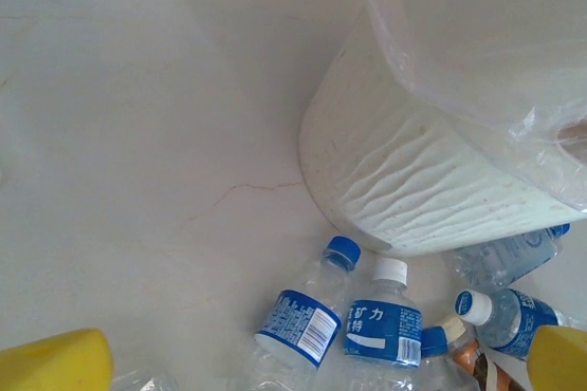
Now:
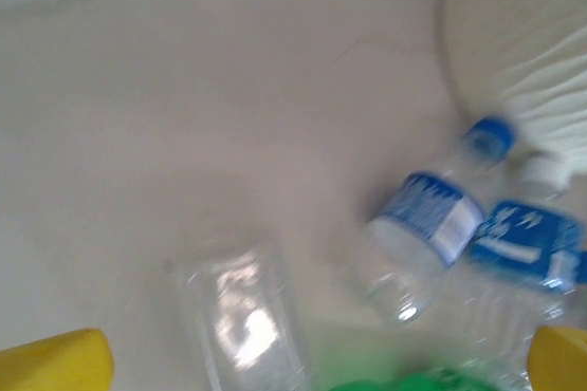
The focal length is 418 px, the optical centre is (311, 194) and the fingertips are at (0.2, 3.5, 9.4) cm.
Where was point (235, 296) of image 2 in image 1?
out of view
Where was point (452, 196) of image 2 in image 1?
[308, 309]
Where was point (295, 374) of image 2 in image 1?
out of view
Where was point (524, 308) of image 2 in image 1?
[385, 387]
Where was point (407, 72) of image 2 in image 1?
[274, 206]
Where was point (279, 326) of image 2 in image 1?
out of view
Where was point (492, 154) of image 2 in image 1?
[345, 265]
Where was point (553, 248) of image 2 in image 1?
[399, 332]
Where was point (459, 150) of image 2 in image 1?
[318, 266]
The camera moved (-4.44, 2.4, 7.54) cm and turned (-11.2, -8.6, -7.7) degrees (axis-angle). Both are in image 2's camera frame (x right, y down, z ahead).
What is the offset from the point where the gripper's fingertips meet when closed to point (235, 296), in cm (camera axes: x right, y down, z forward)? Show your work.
Same point in image 1: out of view, so can't triangulate
Depth ≈ 25.3 cm
Right of the camera = (x - centre x) * depth / focal length = (235 - 311) * 25.3 / 418 = -4.6 cm
Down from the camera = (y - centre y) * depth / focal length = (296 - 194) * 25.3 / 418 = 6.2 cm
Offset = (right, down, depth) - fingertips = (-4.6, 6.2, 25.3) - (0.2, 3.5, 9.4) = (-4.8, 2.7, 15.9) cm
Between the fingers? no
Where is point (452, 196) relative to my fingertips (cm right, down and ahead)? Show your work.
Same point in image 1: (308, 309)
Lens distortion: small
Corrected for the turn = (308, 309) rotated by (11.2, 8.6, 7.7) degrees = (361, 228)
Parallax in x = 361 - 452 = -91 px
Pixels from centre = 361 - 311 = 50 px
Depth = (focal length * move right - pixels from centre * move ahead) / parallax = (418 * (-4.44) - 50 * 7.54) / (-91) = (-1855.92 - 377) / (-91) = -2232.92 / (-91) = 24.5 cm
Right of the camera = (x - centre x) * depth / focal length = (452 - 311) * 24.5 / 418 = 8.3 cm
Down from the camera = (y - centre y) * depth / focal length = (196 - 194) * 24.5 / 418 = 0.1 cm
Offset = (right, down, depth) - fingertips = (8.3, 0.1, 24.5) - (0.2, 3.5, 9.4) = (8.1, -3.4, 15.1) cm
Between the fingers? no
